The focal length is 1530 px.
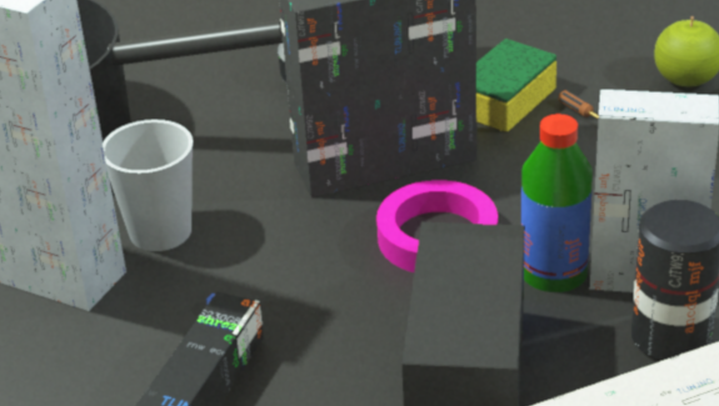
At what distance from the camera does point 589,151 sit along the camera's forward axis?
4.842ft

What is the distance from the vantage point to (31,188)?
126.3 centimetres

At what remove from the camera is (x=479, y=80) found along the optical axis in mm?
1511

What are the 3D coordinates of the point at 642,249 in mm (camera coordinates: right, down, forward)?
(221, 36, 1191)

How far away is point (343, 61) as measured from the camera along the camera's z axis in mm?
1361

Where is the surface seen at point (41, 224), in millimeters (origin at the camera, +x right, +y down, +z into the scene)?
(-266, 18, 1285)

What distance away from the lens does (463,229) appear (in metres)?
1.24

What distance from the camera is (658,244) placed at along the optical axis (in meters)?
1.17

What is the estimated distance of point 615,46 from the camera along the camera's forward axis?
1.63m

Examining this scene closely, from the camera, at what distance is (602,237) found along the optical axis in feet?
4.19

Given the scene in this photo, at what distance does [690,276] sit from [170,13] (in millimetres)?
774

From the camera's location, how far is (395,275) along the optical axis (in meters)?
1.34

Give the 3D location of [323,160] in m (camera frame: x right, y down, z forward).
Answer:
(-0.034, -0.039, 1.417)

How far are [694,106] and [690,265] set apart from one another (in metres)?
0.13
